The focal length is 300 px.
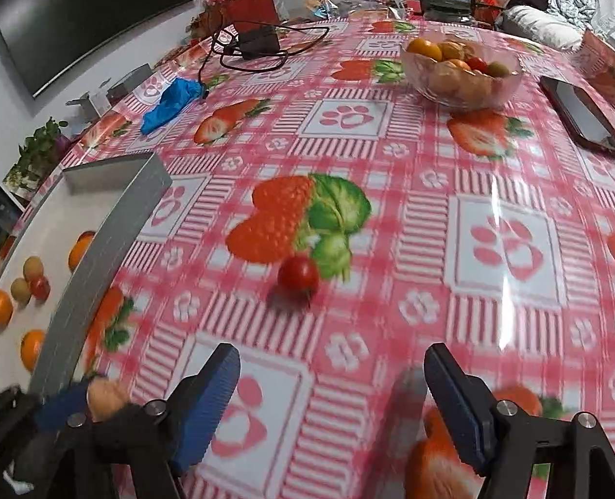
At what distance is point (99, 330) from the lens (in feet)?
0.558

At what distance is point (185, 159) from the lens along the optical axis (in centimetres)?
26.4

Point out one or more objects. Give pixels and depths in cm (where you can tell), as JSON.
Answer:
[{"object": "blue cloth", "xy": [171, 103], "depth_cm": 35.5}, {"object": "phone", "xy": [583, 118]}, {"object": "husk fruit", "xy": [103, 400], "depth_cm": 11.6}]

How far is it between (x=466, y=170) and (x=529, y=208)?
5.2 centimetres

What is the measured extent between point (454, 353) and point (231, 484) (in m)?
0.120

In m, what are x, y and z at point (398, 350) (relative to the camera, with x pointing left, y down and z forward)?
(-0.041, 0.046, 0.126)

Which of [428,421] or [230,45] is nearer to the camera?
[428,421]

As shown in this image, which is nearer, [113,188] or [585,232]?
[585,232]

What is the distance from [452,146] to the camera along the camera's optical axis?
199 millimetres

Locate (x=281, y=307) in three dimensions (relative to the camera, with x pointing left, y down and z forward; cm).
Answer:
(1.4, 2.9, 15.2)

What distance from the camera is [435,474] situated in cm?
8.9

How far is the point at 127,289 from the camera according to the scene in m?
0.185

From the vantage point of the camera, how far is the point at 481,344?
116mm

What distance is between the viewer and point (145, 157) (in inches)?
8.99

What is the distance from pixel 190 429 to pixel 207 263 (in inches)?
4.82

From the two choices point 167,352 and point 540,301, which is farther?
point 167,352

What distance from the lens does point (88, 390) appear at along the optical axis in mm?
119

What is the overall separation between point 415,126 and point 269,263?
0.533 feet
